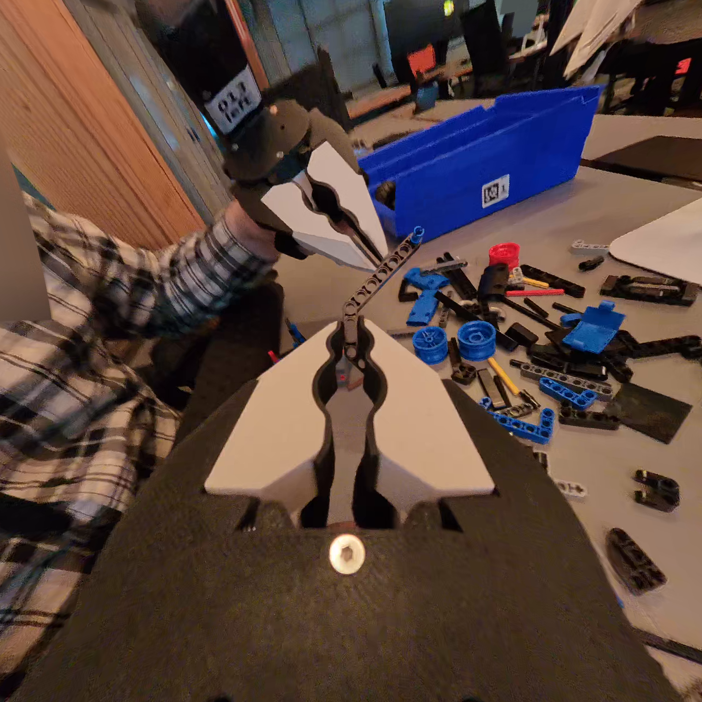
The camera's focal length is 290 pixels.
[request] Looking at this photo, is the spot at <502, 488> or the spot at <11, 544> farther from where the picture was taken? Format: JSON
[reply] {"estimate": "spot at <11, 544>"}
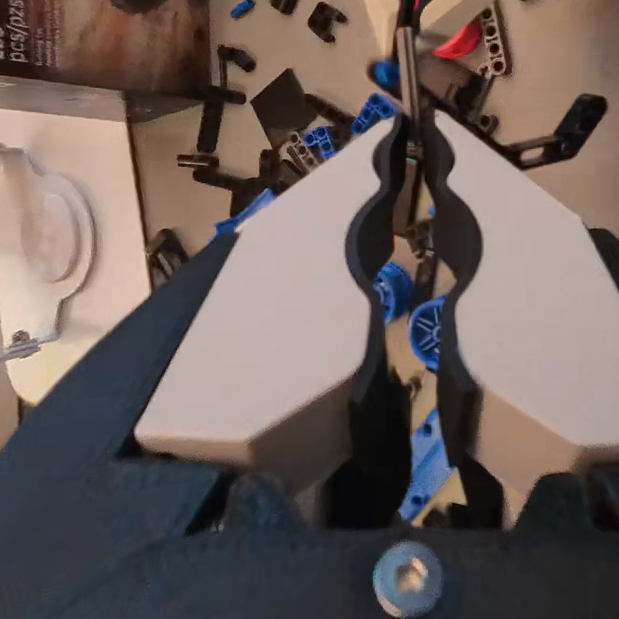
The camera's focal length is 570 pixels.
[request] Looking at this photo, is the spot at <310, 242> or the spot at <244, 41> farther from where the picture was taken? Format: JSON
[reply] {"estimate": "spot at <244, 41>"}
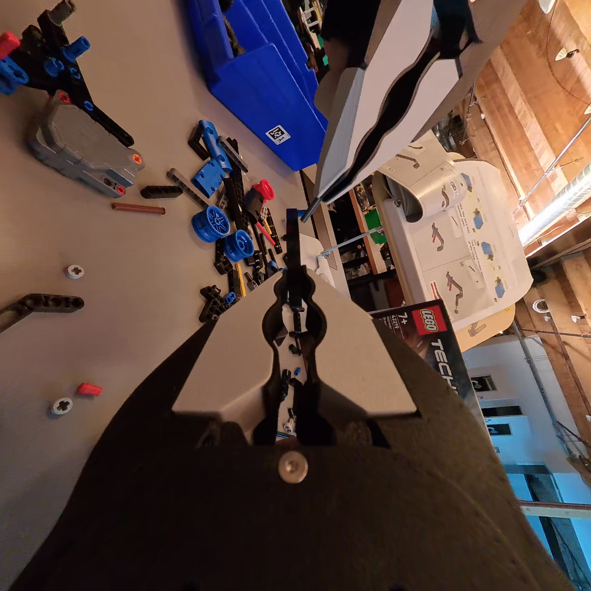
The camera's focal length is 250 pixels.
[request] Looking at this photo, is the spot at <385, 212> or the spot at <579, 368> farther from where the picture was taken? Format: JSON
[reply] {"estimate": "spot at <579, 368>"}
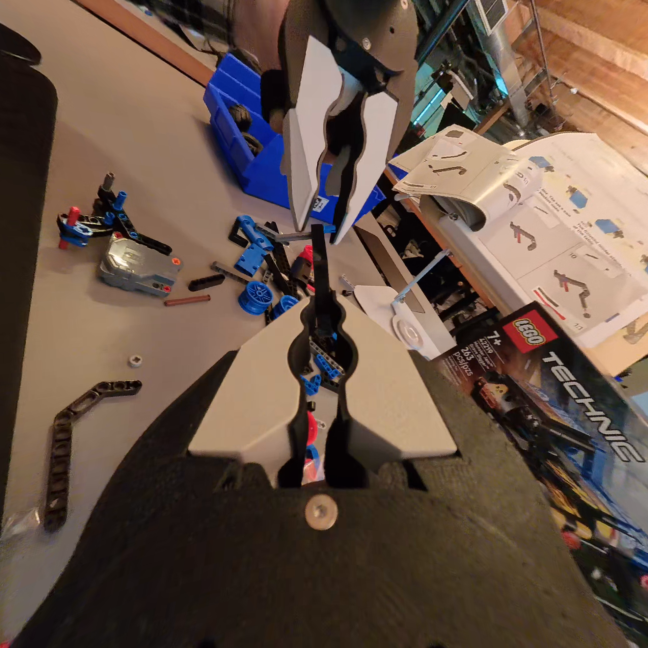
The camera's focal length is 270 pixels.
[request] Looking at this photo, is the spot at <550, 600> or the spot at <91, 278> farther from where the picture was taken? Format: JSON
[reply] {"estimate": "spot at <91, 278>"}
